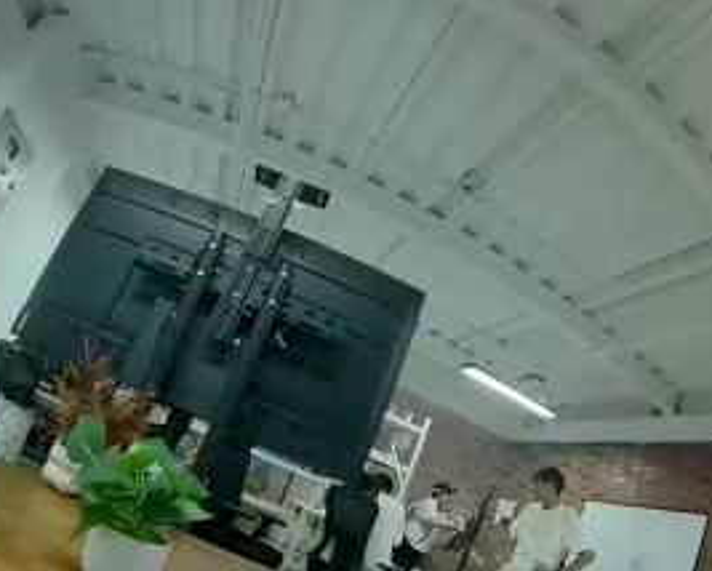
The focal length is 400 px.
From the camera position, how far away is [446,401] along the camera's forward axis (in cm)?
477.5

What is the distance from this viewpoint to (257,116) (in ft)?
8.740

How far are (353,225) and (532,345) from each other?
2135 millimetres

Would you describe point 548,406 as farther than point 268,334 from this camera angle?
Yes

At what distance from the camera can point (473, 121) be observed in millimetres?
2401

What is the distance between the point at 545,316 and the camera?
10.964 feet

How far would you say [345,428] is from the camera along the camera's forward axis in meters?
1.173

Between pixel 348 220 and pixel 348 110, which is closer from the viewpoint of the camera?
pixel 348 110

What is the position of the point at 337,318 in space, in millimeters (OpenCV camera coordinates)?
(-53, 96, 1217)

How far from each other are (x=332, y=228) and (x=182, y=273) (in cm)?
241.9

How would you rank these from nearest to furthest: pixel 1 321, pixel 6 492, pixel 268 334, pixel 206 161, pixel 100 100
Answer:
pixel 6 492 < pixel 268 334 < pixel 1 321 < pixel 100 100 < pixel 206 161

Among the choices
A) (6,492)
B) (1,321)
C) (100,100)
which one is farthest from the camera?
(100,100)

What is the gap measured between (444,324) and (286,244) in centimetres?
320.0

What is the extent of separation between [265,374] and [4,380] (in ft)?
7.596

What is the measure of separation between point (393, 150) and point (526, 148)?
0.789 metres

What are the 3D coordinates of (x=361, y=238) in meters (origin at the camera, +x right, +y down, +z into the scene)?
(0.047, -0.384, 3.530)

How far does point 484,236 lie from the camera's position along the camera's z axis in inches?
124.13

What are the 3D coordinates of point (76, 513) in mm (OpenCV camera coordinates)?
(-449, 358, 474)

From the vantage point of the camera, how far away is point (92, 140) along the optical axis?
2.953 metres

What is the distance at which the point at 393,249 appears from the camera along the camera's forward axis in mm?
3529

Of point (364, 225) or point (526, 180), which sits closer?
point (526, 180)

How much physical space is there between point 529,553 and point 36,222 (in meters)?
4.308

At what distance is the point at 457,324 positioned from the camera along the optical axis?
4.230 meters
